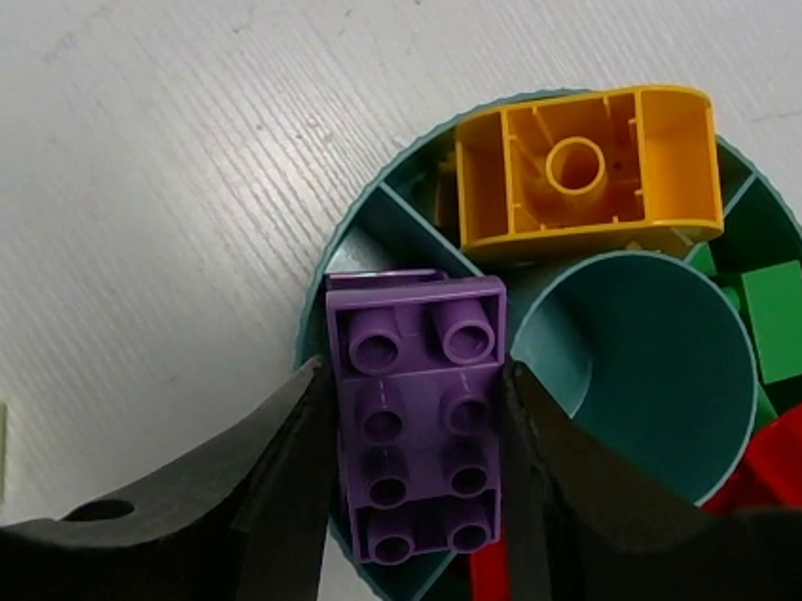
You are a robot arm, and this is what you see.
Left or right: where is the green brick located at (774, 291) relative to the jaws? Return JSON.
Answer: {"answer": "right"}
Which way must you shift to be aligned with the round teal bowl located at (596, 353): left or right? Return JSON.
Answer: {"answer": "right"}
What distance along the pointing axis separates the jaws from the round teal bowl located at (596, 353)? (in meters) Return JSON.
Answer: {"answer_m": 0.066}
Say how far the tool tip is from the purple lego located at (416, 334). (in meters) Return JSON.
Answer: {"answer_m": 0.014}
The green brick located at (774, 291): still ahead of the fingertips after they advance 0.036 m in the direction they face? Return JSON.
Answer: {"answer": true}
